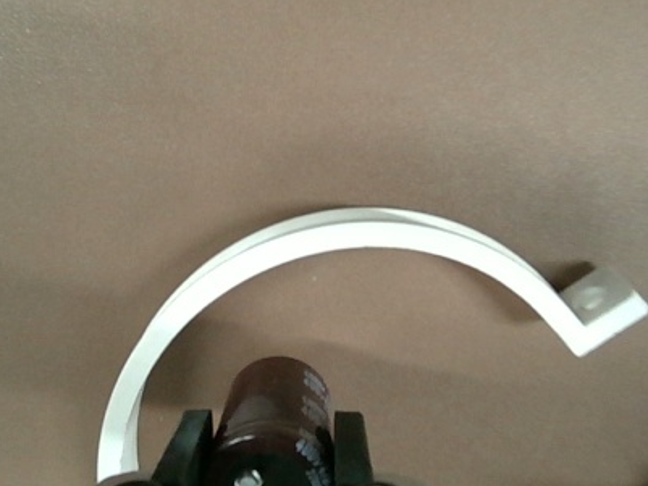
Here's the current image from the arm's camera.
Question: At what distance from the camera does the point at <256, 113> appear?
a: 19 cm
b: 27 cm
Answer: a: 19 cm

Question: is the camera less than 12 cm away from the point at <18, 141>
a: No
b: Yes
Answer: a: No

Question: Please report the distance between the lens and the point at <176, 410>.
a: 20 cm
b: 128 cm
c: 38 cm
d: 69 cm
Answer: a: 20 cm

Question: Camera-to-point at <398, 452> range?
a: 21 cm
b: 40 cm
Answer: a: 21 cm

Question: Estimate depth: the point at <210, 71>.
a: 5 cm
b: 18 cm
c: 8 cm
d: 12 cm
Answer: b: 18 cm

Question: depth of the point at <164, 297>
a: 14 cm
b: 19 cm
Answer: b: 19 cm

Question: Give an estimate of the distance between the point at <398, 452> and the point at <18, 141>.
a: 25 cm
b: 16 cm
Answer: b: 16 cm

